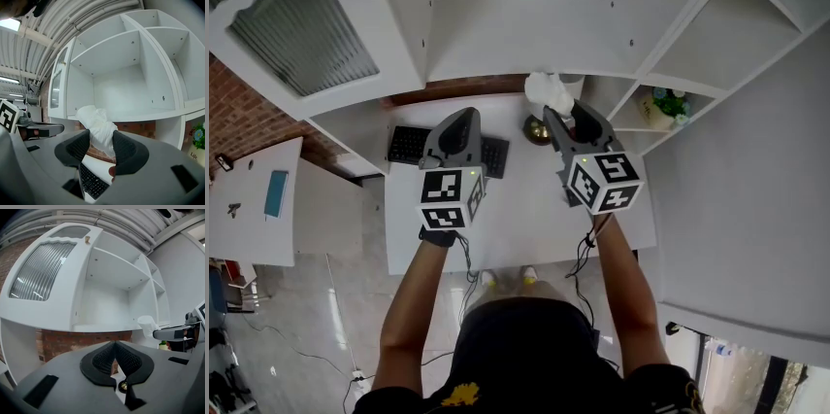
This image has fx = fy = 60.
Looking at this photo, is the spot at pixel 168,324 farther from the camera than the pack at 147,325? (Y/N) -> Y
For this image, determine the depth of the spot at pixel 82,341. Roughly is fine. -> 409 mm
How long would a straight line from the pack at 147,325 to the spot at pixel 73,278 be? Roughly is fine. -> 220 mm
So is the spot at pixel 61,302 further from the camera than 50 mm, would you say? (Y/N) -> Y
